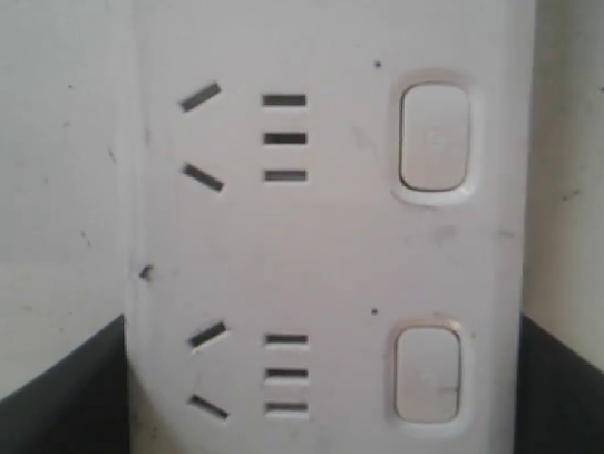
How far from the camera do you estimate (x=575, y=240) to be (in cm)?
11.2

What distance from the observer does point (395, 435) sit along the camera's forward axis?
0.07 metres

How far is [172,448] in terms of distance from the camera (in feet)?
0.30

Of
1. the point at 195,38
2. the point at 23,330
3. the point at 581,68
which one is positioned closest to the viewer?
the point at 195,38

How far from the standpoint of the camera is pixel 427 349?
0.09 m

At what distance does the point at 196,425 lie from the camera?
0.09 meters

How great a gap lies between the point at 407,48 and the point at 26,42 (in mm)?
88

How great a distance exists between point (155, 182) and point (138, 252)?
12 millimetres

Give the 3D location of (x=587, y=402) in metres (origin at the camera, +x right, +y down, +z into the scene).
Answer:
(0.040, 0.024, 0.078)

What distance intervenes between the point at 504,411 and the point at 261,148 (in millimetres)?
57

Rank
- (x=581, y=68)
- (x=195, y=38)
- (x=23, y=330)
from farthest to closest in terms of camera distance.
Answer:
1. (x=23, y=330)
2. (x=581, y=68)
3. (x=195, y=38)

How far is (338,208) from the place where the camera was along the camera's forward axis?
83mm

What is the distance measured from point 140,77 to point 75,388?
0.05 m

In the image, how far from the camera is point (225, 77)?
0.08 m

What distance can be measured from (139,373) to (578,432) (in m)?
0.07

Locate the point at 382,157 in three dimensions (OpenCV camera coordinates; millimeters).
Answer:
(12, -10, 82)

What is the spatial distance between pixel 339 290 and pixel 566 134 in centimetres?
6.0

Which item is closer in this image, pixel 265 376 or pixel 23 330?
pixel 265 376

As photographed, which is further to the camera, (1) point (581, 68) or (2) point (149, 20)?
(1) point (581, 68)

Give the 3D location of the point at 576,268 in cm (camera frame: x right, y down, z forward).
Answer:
(5.7, 0.8, 11.3)

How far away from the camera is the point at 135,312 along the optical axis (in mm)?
90

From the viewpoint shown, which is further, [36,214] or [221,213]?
[36,214]

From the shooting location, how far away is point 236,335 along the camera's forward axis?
0.09 meters
